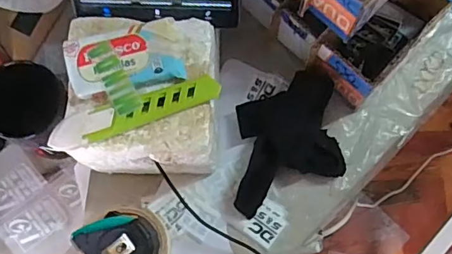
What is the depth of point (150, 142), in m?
0.43
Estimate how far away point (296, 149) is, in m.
0.52
